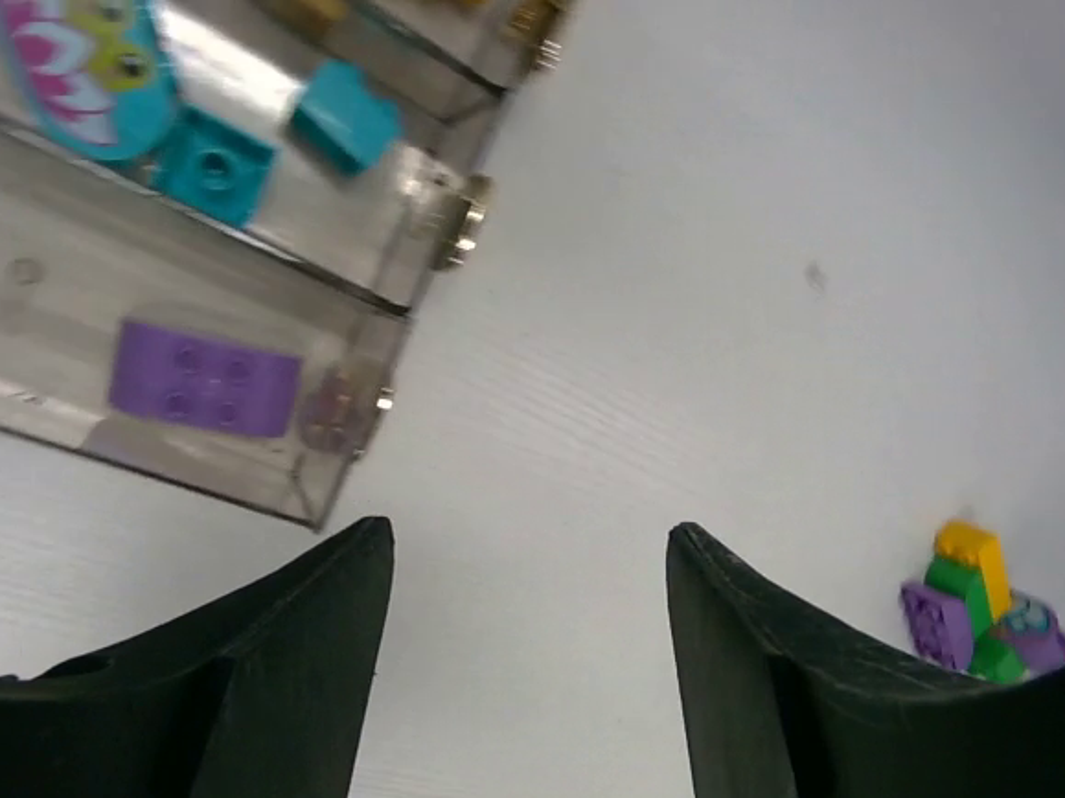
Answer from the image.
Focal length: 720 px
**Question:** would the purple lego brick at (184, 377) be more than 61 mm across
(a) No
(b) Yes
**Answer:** a

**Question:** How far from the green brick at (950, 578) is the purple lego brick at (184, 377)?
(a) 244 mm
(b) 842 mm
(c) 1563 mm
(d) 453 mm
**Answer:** d

